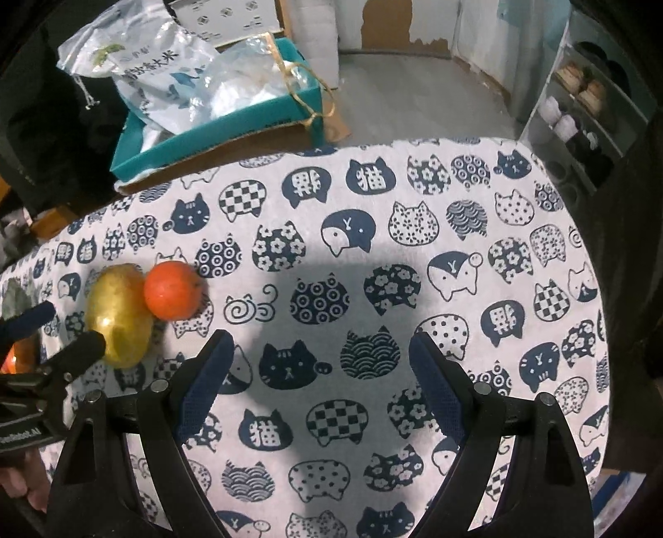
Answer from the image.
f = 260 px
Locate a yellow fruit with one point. 118,317
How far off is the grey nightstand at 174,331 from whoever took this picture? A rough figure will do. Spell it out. Grey nightstand not found
